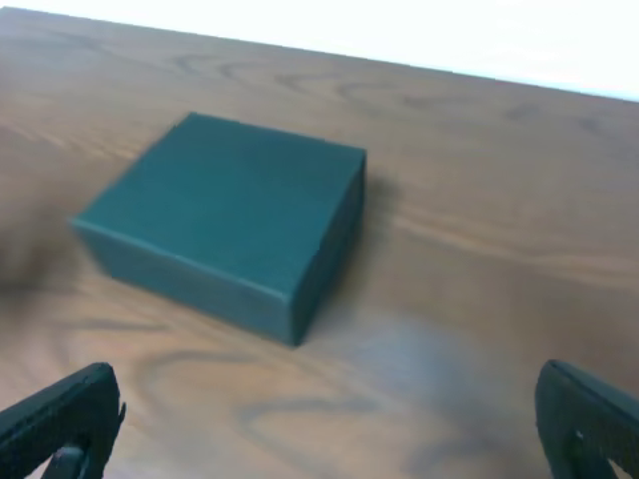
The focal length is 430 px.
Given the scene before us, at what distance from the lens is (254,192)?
373mm

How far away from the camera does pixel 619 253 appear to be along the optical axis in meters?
0.423

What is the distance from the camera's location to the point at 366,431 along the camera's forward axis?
32.5cm

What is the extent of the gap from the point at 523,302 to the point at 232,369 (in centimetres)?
26.6

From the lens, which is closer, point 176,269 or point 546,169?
point 176,269

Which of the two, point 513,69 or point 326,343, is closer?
point 326,343

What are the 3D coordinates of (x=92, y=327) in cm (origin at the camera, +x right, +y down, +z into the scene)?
(-20.7, 8.1, 39.2)

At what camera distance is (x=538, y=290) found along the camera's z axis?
400mm

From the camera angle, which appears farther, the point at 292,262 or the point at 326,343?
the point at 326,343

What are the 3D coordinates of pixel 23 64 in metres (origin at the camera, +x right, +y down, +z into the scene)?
(-0.504, -0.298, 0.728)

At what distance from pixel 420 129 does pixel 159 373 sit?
0.421 meters

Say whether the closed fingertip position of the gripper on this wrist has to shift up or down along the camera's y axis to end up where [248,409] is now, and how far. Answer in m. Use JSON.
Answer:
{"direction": "down", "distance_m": 0.099}

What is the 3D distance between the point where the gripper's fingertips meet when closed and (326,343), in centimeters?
28.5

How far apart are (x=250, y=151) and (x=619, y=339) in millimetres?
366

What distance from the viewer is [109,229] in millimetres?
347

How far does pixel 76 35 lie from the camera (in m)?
0.794

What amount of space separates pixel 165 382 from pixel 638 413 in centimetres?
35.0

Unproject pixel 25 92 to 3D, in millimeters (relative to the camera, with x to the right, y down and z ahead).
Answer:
(-456, -229, 665)

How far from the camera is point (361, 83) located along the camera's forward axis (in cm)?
64.6

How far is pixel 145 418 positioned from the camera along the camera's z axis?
1.110 ft

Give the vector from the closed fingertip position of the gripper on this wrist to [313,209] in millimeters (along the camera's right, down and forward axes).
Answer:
(-5, -59, 264)

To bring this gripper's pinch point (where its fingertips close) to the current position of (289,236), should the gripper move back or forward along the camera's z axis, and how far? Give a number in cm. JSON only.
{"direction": "forward", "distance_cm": 24.5}

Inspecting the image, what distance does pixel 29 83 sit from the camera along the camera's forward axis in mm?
683

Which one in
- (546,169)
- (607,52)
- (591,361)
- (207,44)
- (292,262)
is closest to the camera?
(292,262)

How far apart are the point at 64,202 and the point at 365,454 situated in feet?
1.404

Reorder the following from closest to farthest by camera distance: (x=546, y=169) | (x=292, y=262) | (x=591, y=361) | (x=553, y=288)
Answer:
(x=292, y=262) < (x=591, y=361) < (x=553, y=288) < (x=546, y=169)

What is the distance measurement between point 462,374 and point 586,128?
1.310 feet
